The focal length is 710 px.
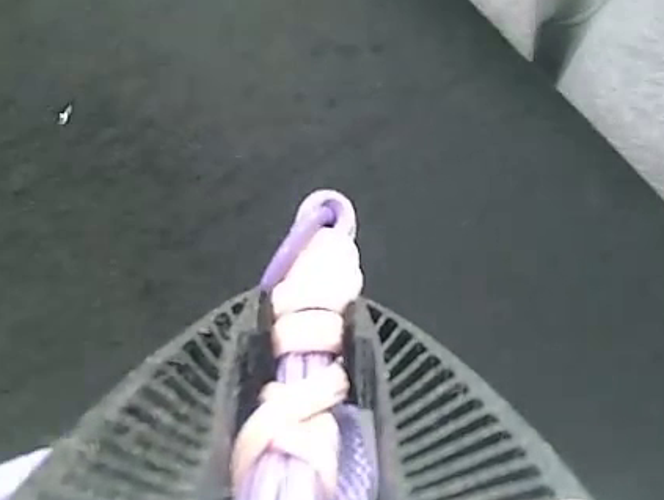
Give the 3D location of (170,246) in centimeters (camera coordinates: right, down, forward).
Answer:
(-7.7, -0.2, 34.4)

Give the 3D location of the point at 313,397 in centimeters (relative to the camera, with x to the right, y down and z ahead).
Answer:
(-0.3, 2.5, 12.4)

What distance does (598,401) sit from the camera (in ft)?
1.170

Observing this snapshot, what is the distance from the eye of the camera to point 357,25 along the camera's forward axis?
0.415 metres

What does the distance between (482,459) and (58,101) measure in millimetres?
327

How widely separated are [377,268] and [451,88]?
4.89 inches

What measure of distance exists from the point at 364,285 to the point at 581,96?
0.603ft

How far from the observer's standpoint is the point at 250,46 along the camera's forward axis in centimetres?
39.5

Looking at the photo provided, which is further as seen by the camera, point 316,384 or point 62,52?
point 62,52

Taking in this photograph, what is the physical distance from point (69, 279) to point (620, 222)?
0.291 m

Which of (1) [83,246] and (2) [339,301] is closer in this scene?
(2) [339,301]

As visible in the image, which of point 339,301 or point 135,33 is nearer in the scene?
point 339,301

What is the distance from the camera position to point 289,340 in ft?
0.441

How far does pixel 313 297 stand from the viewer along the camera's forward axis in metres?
0.139

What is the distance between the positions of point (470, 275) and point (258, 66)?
163 mm

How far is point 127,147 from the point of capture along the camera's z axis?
35.9cm

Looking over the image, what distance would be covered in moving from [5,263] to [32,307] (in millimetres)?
25

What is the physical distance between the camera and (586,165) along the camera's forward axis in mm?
408

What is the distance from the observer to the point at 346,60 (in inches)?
15.89

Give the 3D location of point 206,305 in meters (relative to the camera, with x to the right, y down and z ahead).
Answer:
(-0.058, 0.026, 0.337)

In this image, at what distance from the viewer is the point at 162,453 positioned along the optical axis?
9.6cm
